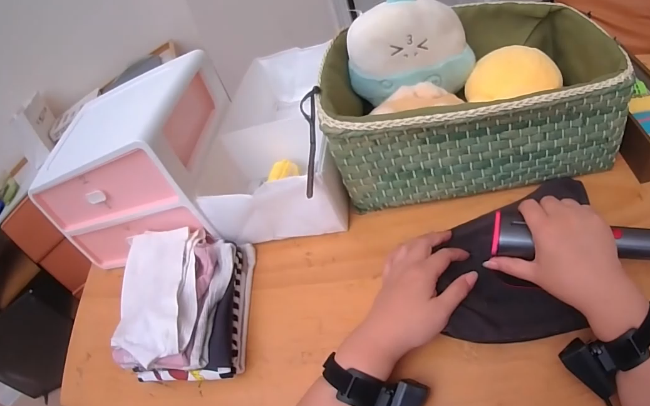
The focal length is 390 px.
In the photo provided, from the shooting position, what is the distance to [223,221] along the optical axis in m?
0.544

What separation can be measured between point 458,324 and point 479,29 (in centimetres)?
47.7

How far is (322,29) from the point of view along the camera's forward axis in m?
1.492

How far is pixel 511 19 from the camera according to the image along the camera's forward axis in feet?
1.779

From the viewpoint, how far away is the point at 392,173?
1.562 feet

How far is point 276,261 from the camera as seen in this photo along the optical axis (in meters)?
0.555

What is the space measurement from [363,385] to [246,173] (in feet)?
1.451

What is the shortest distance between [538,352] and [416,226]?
0.756 ft

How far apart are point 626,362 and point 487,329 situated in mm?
146

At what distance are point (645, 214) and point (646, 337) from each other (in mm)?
226

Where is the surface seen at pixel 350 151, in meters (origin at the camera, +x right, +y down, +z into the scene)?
(0.030, -0.061, 0.460)

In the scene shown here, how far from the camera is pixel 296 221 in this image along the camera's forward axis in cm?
52.4

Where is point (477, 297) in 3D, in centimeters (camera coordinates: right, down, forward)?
(15.8, 10.3, 37.8)

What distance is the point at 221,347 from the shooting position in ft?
1.463

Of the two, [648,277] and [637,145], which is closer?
[648,277]

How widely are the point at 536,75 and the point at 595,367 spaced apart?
1.333ft

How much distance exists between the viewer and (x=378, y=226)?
1.726 feet

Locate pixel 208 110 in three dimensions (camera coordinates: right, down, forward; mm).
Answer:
(-206, -151, 625)

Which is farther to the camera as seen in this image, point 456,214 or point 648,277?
point 456,214

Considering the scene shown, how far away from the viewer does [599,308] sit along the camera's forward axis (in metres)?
0.267
